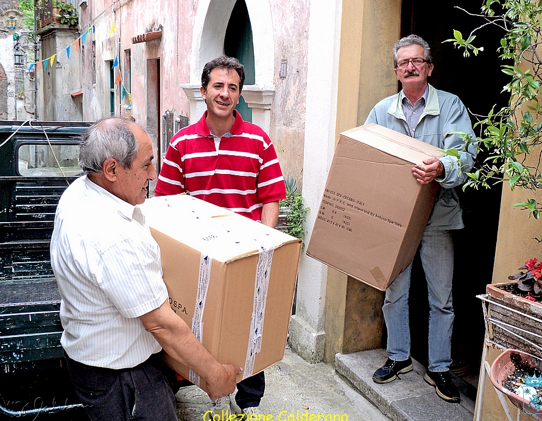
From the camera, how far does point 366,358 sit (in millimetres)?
3603

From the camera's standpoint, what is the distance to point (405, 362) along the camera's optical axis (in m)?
3.33

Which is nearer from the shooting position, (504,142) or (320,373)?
(504,142)

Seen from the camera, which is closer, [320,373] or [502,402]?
[502,402]

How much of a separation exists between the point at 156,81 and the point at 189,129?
6.92 metres

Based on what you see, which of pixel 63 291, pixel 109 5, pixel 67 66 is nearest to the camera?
pixel 63 291

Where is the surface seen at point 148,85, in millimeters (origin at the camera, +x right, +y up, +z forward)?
(-2132, 2184, 9565)

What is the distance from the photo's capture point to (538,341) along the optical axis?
1.80m

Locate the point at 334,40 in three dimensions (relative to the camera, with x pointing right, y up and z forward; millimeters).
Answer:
(419, 1119, 3594)

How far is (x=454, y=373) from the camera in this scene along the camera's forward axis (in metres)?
3.44

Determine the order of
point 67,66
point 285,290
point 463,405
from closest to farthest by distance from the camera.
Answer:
point 285,290 → point 463,405 → point 67,66

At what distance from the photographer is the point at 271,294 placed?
6.89ft

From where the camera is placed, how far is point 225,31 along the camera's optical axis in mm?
6566

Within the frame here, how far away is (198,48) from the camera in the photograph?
6546 millimetres

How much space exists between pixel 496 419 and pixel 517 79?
1.50 metres

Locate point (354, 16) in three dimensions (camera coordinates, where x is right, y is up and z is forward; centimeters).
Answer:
(52, 122, 343)

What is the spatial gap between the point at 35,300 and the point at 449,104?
2.31 m

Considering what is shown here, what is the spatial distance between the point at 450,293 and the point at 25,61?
23.3 meters

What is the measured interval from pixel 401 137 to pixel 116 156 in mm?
1588

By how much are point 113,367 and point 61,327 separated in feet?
2.30

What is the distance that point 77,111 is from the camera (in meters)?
19.1

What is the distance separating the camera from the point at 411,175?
2.57 metres

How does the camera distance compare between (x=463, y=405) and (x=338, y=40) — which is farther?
(x=338, y=40)
